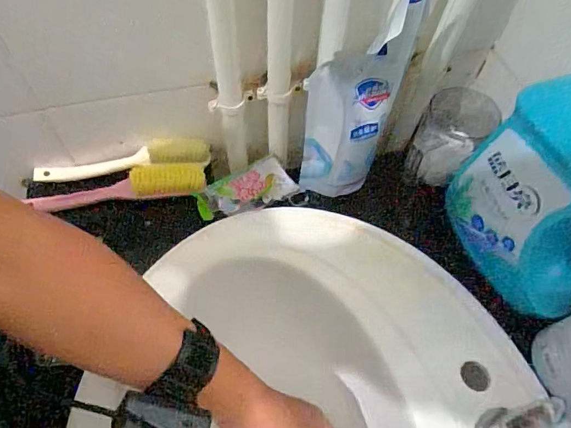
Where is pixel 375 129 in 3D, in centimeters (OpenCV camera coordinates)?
(9.2, -8.7, 44.4)

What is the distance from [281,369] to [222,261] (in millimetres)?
144

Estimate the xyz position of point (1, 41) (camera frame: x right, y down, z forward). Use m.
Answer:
(-0.267, -0.163, 0.382)

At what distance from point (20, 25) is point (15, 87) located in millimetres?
70

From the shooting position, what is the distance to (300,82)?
46.8 centimetres

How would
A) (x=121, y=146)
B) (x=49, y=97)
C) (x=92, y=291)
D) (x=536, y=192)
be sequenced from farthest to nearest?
(x=121, y=146) > (x=49, y=97) > (x=536, y=192) > (x=92, y=291)

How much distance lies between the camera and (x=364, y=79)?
413 mm

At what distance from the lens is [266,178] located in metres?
0.512

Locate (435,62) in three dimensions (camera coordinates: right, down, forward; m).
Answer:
(0.159, -0.162, 0.469)

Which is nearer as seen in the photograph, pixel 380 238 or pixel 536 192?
pixel 536 192

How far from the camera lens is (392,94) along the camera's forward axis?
41.9 cm

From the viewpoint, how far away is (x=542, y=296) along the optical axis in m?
0.437

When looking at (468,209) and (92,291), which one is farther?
(468,209)

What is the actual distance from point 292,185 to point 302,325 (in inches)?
6.51

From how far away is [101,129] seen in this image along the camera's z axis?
48.9 cm

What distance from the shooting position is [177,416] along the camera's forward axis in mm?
310

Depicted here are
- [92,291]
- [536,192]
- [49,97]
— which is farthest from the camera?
[49,97]

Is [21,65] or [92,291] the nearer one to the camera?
[92,291]

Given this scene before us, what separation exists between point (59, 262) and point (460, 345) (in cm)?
37.9

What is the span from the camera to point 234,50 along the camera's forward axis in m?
0.471

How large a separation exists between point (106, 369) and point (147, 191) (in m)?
0.241

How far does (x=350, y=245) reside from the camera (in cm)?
48.2

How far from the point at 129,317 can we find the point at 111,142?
0.901ft
